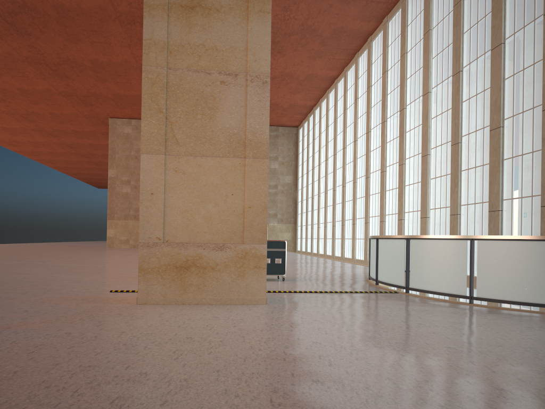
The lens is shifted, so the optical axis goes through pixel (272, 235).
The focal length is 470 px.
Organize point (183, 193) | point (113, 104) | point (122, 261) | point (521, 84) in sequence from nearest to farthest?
point (183, 193) → point (521, 84) → point (122, 261) → point (113, 104)

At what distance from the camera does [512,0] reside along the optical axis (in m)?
19.3

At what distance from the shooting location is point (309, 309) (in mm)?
10680

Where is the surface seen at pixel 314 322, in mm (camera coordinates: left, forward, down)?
(-797, 8983, 1670)

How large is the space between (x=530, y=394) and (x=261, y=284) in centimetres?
711

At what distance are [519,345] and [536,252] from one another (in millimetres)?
4465

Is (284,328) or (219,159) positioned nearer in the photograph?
(284,328)

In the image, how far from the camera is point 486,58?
21.1 m

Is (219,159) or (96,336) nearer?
(96,336)

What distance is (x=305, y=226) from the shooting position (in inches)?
2349

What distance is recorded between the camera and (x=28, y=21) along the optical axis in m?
34.9

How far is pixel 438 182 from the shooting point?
25.3 m

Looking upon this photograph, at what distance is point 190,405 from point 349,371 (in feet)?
6.90

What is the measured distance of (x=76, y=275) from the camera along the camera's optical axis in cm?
1859

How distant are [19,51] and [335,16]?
27294mm

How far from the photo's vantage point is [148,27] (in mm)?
11061

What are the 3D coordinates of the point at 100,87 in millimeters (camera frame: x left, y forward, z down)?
(18254, 49932, -15716)

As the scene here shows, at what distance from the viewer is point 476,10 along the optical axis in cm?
2199

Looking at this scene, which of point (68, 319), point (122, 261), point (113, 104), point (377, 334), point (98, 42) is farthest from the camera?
point (113, 104)

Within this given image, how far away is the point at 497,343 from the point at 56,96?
56.9 metres

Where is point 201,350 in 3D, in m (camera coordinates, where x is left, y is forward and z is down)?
(1.00, 6.65, 1.62)

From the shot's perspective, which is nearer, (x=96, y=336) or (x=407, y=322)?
(x=96, y=336)

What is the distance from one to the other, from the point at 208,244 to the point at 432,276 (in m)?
6.37
